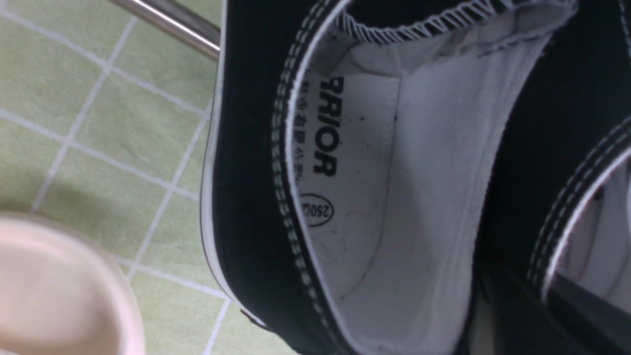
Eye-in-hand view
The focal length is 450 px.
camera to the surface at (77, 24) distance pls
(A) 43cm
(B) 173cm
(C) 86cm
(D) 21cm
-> (D) 21cm
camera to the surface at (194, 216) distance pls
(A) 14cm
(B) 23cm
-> (B) 23cm
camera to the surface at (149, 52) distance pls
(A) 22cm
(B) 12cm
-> (A) 22cm
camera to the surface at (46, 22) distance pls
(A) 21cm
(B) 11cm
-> (A) 21cm
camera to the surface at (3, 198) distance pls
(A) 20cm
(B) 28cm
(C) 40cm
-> (A) 20cm
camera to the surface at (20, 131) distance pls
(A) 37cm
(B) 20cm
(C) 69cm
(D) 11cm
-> (B) 20cm
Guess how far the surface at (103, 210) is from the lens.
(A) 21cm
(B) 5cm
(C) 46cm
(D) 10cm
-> (A) 21cm
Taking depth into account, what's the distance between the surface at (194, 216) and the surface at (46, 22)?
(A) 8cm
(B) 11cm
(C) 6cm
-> (B) 11cm
